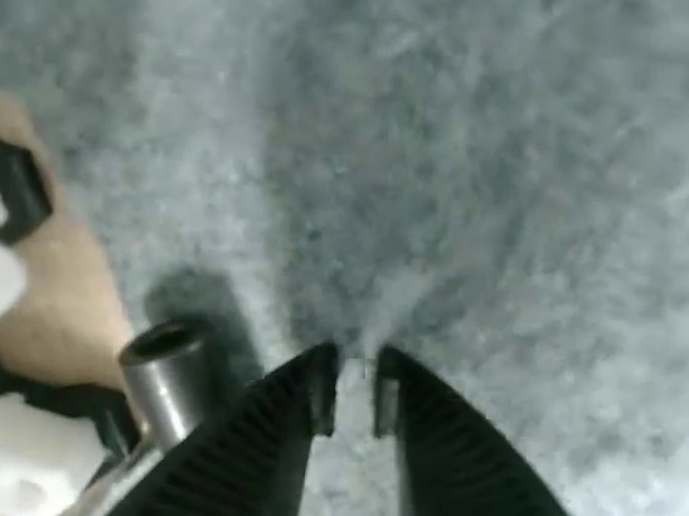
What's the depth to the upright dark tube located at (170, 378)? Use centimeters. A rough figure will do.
13 cm.
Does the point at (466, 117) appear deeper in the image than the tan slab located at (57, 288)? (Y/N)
N.
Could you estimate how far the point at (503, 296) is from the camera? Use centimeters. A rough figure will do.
12 cm.
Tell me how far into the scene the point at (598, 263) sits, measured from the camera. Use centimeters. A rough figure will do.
11 cm.
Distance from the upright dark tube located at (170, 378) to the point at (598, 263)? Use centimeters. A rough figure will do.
9 cm.
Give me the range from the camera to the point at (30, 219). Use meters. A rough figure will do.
0.13 m.
